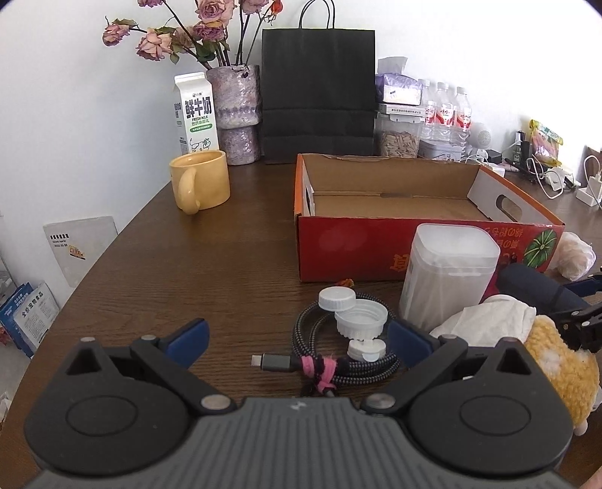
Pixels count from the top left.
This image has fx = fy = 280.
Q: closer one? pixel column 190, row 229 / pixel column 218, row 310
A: Pixel column 218, row 310.
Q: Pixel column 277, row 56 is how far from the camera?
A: About 507 mm.
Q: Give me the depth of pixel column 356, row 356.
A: About 181 mm.
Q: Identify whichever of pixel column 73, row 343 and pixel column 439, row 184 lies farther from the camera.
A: Pixel column 439, row 184.
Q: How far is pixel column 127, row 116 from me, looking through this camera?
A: About 634 mm.
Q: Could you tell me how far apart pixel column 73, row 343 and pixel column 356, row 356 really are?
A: About 259 mm.
